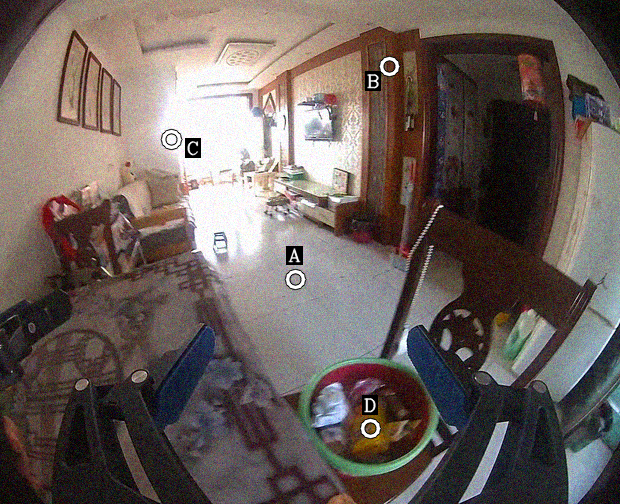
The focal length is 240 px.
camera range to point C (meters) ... 2.94
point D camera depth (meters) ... 0.34
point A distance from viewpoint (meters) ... 1.96
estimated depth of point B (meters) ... 1.63
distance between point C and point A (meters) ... 3.09
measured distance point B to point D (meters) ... 2.61
